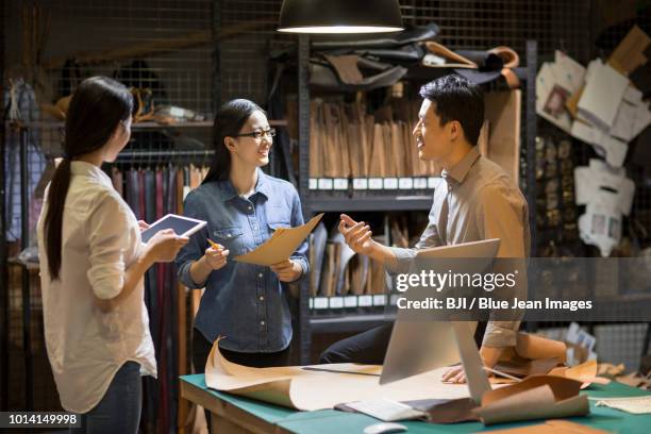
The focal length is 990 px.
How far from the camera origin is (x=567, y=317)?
18.9 feet

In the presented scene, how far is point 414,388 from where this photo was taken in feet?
10.8

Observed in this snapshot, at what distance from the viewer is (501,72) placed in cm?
569

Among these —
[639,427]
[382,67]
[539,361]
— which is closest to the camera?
[639,427]

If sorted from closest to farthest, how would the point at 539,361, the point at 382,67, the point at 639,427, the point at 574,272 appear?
1. the point at 639,427
2. the point at 539,361
3. the point at 382,67
4. the point at 574,272

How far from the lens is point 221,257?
3865mm

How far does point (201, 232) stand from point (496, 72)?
2.31 m

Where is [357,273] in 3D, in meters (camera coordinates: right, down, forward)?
(0.18, 0.32, 5.60)

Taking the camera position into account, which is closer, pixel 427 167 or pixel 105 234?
pixel 105 234

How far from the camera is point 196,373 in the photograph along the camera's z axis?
3.94 metres

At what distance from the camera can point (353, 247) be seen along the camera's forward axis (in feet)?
12.2

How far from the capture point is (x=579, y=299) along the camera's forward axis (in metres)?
6.62

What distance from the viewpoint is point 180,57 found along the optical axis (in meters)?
7.01

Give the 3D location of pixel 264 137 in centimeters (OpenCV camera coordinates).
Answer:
(-26, -33, 414)

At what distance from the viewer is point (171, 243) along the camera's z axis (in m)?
3.28

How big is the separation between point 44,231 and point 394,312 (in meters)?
1.20

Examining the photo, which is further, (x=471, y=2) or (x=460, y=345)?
(x=471, y=2)

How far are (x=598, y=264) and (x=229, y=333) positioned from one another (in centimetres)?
339

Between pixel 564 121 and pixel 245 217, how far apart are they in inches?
124

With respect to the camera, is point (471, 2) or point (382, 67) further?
point (471, 2)

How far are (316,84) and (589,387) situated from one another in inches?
101

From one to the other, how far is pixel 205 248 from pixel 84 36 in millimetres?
3677

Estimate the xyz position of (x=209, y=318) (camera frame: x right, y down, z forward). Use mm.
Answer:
(-486, 423, 4117)
